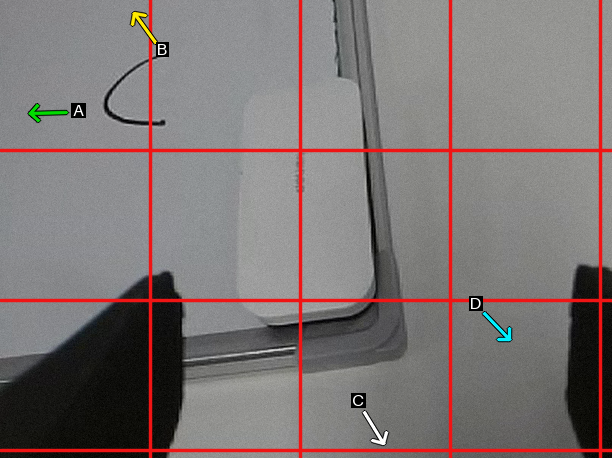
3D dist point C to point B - 0.311 meters
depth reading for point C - 0.325 meters
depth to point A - 0.450 meters
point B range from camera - 0.479 meters
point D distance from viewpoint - 0.336 meters
